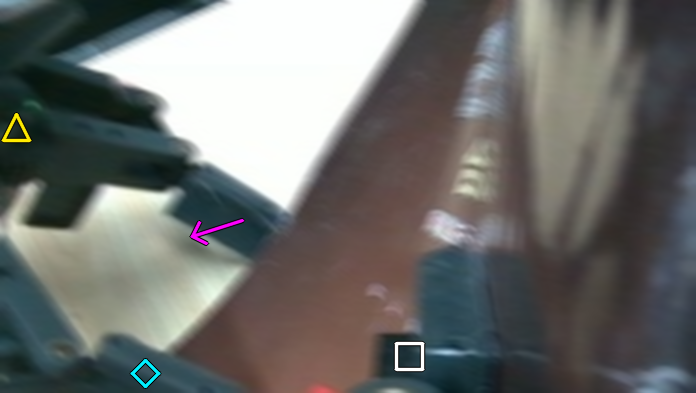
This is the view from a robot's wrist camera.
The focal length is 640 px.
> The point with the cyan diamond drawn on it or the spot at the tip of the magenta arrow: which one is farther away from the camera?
The spot at the tip of the magenta arrow
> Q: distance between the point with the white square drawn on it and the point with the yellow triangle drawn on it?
14.2 centimeters
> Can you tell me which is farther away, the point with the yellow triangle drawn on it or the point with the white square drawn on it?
The point with the yellow triangle drawn on it
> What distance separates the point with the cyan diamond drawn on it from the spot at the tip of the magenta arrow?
11.1 centimeters
